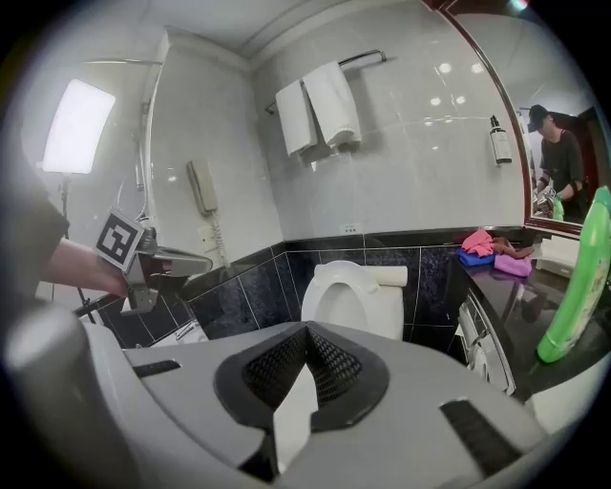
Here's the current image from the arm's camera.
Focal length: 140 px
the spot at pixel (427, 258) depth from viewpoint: 47.1 cm.
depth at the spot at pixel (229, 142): 54.9 cm.
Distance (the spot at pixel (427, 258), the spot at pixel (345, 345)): 60.6 cm.
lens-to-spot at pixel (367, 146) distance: 46.7 cm.
